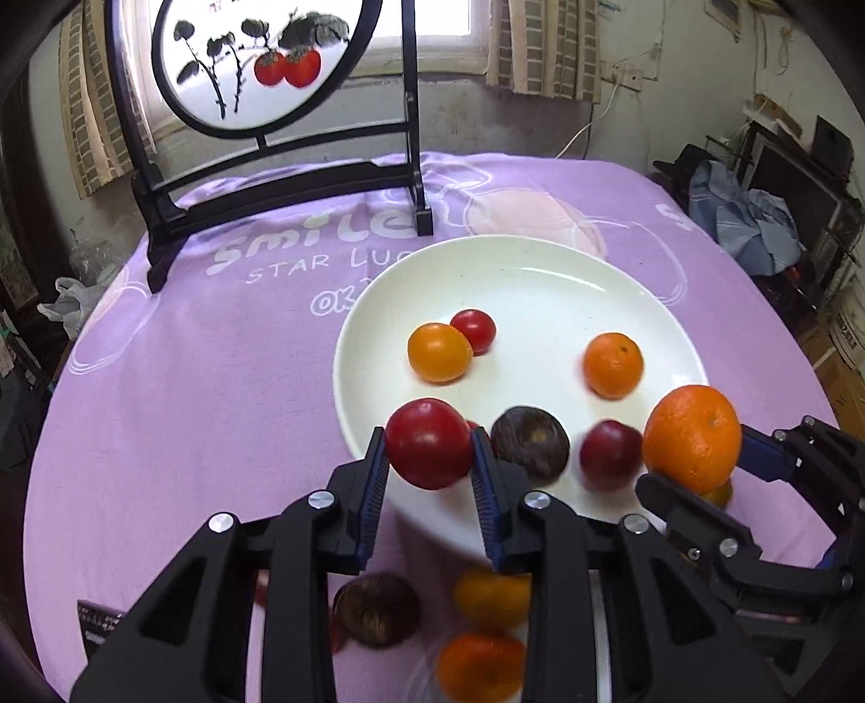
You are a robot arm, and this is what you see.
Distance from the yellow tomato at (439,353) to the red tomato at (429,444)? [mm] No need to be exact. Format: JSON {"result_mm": 95}
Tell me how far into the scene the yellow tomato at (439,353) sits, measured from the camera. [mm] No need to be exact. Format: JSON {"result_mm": 193}
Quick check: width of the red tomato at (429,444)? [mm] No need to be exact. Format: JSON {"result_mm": 28}
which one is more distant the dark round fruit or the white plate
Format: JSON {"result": "white plate"}
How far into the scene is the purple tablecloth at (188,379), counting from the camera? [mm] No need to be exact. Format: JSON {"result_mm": 218}
